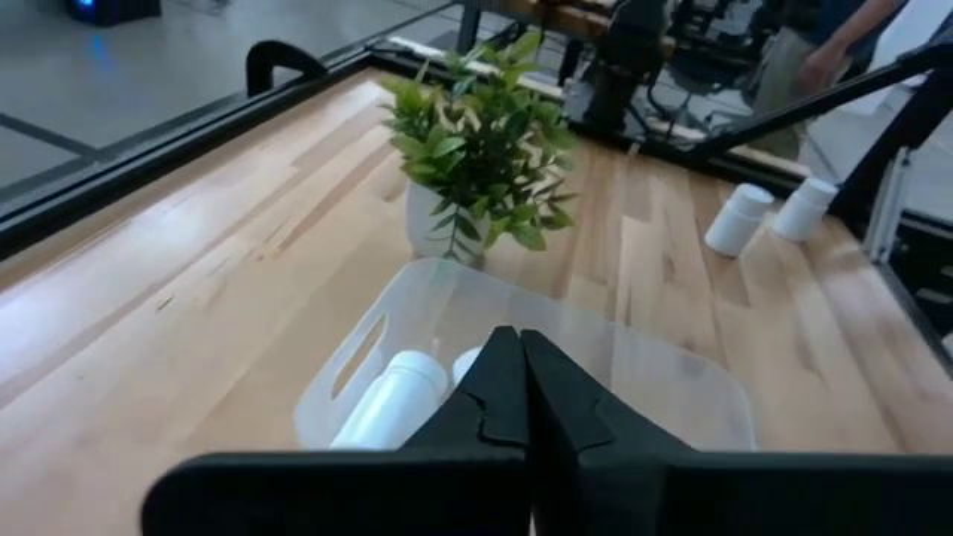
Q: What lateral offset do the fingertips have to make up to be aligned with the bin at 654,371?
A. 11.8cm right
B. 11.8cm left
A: A. 11.8cm right
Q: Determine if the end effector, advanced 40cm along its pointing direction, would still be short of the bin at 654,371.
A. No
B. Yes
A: A. No
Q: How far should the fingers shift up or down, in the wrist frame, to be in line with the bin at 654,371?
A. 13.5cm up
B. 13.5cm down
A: B. 13.5cm down
